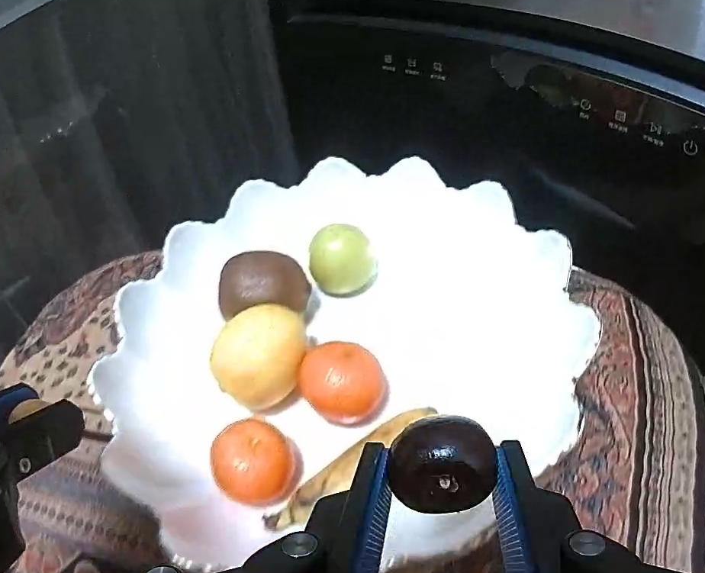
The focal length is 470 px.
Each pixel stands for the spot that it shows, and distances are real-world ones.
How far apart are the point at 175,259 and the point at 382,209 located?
0.152 meters

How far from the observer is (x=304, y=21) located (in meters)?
0.447

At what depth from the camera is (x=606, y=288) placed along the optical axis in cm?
30.9

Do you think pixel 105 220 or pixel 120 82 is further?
pixel 105 220

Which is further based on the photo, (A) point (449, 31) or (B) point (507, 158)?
(B) point (507, 158)

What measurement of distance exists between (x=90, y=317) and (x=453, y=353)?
32.1cm

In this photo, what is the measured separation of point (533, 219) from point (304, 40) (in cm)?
30.8

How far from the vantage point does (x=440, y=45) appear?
358 millimetres

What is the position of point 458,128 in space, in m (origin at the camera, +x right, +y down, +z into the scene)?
(0.091, -0.144, 0.403)

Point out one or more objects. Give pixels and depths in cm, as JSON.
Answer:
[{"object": "kiwi", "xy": [262, 281], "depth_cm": 29.4}, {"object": "white scalloped plate", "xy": [480, 295], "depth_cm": 29.4}, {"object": "green fruit", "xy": [342, 259], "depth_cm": 31.5}, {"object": "yellow fruit", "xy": [259, 365], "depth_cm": 25.2}, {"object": "dark plum", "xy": [443, 465], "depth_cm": 10.4}, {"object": "patterned cloth", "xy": [648, 417], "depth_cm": 23.4}]

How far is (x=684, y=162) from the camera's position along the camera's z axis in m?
0.265

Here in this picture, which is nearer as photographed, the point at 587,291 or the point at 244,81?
the point at 587,291

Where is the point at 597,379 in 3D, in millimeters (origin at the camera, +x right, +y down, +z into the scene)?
(150, 57, 260)

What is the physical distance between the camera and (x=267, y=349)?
0.254 m

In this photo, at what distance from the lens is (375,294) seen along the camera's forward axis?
0.332 m

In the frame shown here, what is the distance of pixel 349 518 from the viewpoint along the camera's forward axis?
3.31 inches

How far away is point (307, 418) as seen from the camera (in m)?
0.273

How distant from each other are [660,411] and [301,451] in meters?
0.218
